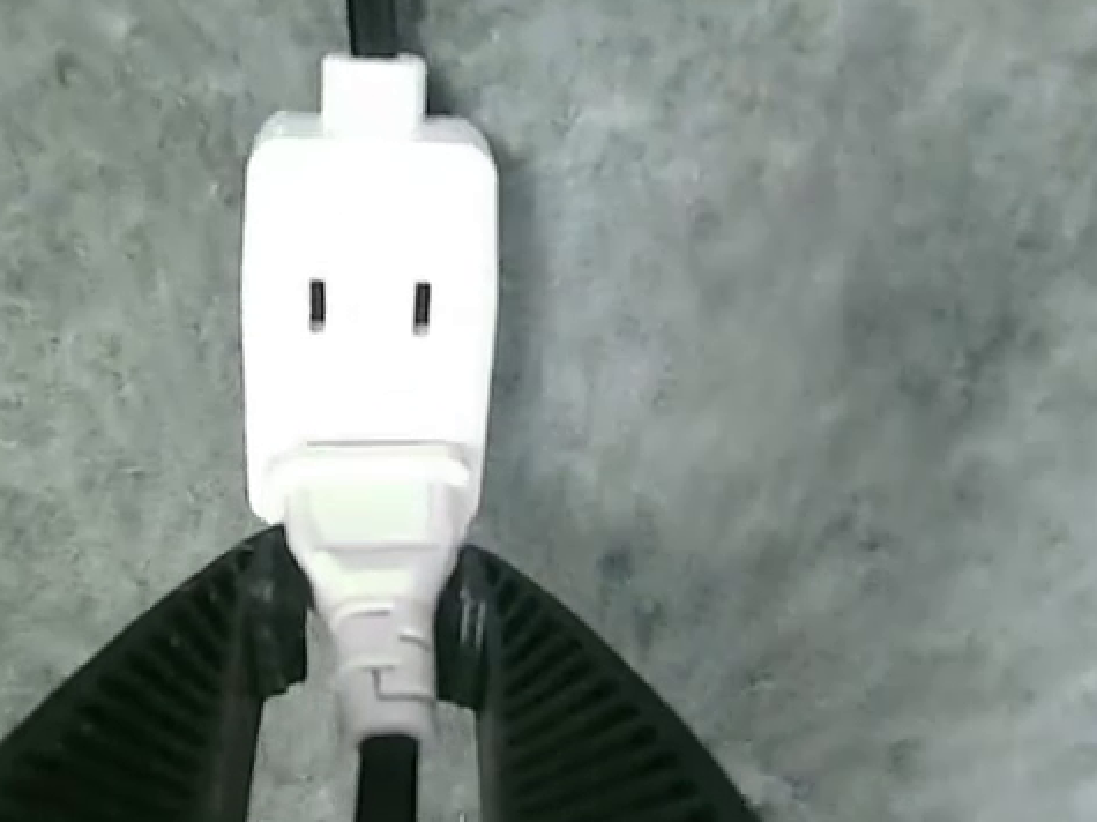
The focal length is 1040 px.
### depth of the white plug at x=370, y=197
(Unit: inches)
4.3 inches

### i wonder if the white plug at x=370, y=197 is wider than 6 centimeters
no

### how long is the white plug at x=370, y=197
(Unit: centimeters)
6.9 centimeters

